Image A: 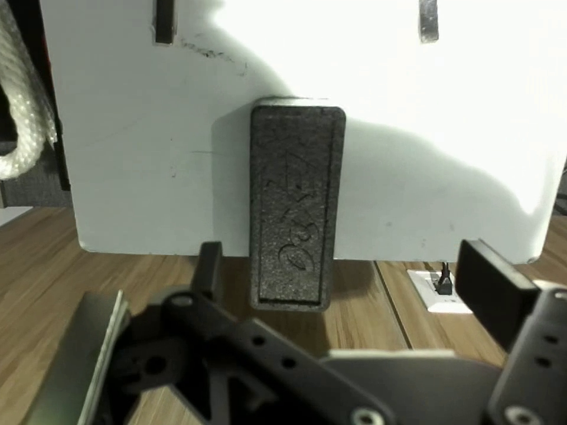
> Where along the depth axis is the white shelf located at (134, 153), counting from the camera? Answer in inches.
10.3
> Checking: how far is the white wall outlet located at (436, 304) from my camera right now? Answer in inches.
29.2
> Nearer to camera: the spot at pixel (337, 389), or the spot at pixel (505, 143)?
spot at pixel (337, 389)
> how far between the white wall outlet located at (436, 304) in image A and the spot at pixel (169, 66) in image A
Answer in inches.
25.2
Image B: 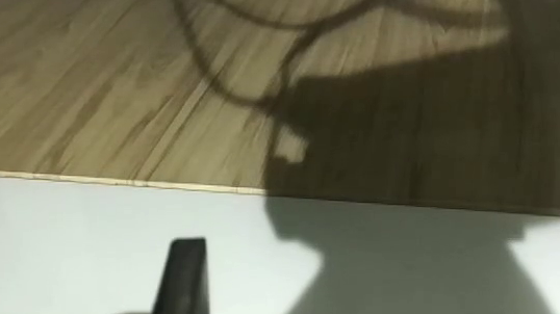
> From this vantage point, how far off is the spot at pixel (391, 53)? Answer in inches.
37.1
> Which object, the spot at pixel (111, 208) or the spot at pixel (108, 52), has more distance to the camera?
spot at pixel (108, 52)
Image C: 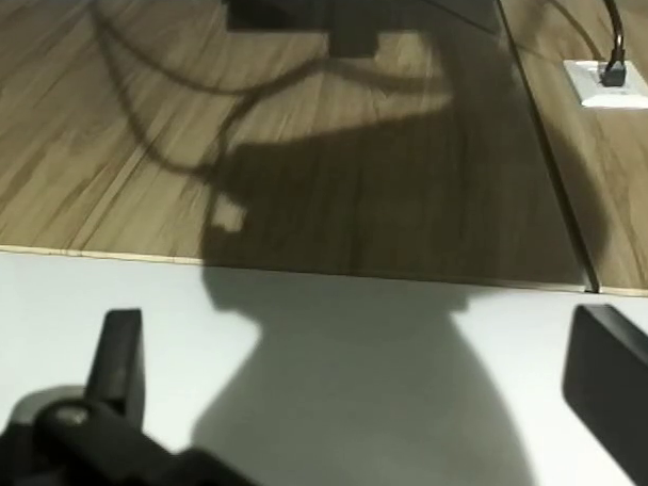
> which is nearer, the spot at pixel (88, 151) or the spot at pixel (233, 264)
spot at pixel (233, 264)
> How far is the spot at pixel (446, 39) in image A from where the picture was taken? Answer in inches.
9.2
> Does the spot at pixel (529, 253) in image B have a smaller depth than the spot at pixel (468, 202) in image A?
No
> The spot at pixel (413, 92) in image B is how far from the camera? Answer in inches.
33.4
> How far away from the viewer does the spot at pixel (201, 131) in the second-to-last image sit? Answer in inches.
31.5
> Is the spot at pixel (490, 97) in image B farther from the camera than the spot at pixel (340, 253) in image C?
Yes
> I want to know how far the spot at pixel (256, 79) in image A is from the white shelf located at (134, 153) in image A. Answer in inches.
3.4
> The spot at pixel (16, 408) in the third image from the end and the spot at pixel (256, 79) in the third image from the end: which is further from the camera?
spot at pixel (16, 408) in the third image from the end
